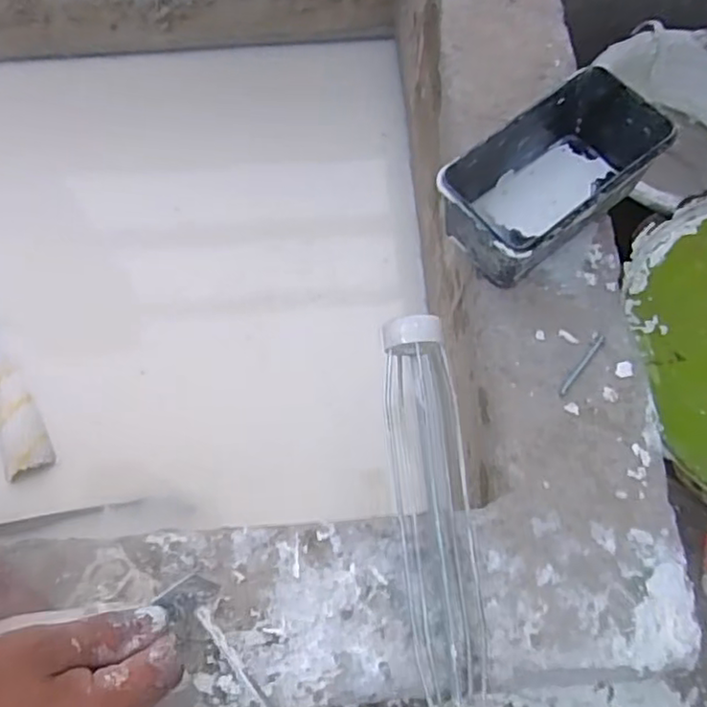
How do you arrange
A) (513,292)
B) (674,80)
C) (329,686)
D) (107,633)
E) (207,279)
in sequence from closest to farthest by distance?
(107,633), (329,686), (513,292), (674,80), (207,279)

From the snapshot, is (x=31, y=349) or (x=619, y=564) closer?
(x=619, y=564)

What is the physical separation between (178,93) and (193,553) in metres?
0.68

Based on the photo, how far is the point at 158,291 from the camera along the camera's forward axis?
1439 millimetres

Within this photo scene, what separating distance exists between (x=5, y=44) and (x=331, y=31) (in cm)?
38.1

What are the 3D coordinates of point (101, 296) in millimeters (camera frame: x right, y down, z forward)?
(-565, -128, 1454)

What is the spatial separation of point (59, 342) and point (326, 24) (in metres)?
1.07

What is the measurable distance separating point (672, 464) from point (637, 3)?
0.59 metres

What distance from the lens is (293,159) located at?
39.50 inches

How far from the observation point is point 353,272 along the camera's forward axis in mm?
1368

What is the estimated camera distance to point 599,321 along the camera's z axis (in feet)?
1.42

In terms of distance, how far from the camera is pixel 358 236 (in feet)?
4.25

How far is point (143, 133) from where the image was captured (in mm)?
942

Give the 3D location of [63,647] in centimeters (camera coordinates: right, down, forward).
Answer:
(-12.7, 12.9, 28.5)

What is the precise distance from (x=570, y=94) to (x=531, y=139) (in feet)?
0.12

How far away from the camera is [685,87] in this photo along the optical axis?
28.97 inches

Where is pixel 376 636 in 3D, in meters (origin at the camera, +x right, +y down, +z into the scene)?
(0.013, 0.160, 0.367)

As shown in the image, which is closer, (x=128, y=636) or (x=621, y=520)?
(x=128, y=636)

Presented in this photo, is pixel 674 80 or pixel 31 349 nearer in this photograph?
pixel 674 80

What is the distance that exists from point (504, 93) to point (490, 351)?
209 mm

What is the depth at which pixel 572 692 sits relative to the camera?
0.61 metres

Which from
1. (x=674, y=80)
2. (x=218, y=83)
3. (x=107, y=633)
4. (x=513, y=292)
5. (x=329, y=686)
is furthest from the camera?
(x=218, y=83)

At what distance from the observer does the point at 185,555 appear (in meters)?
0.38
